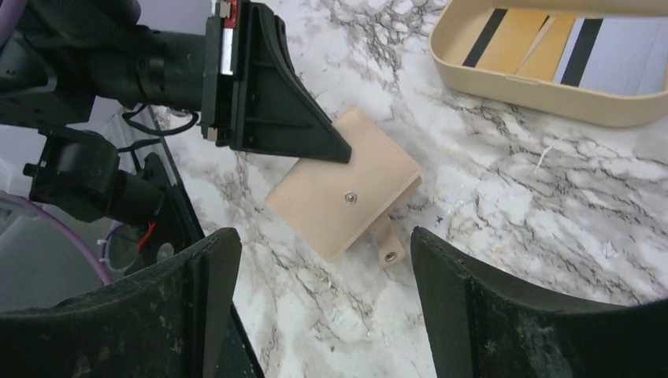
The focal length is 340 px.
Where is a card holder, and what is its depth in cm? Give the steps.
Position in the image: (332, 198)
Edge pixels: (314, 249), (405, 151)
Size in the image = sqrt((405 - 314)**2 + (249 - 151)**2) = 134 px
True size ~ 10.2 cm
Distance from the camera = focal length * true size / size in the image = 340 * 10.2 / 134 = 25.9 cm
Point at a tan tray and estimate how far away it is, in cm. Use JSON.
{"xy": [599, 108], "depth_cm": 23.3}
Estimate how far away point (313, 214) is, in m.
0.266
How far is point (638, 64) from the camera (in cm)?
24.7
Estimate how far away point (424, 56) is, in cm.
35.7
